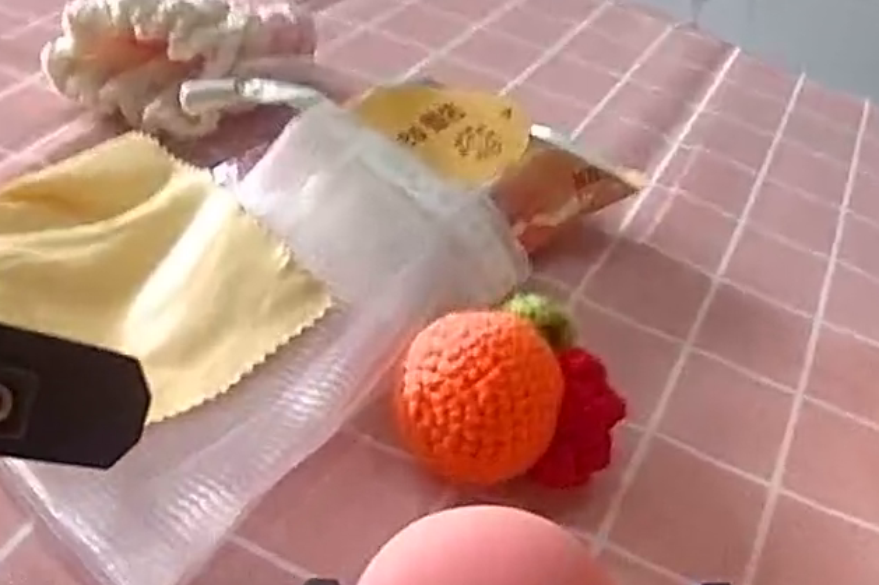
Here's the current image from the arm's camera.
Q1. For this image, determine the depth of the crocheted orange.
A1. 235 millimetres

Q2. Determine whether the crocheted orange is narrower than 52 millimetres.
A2. yes

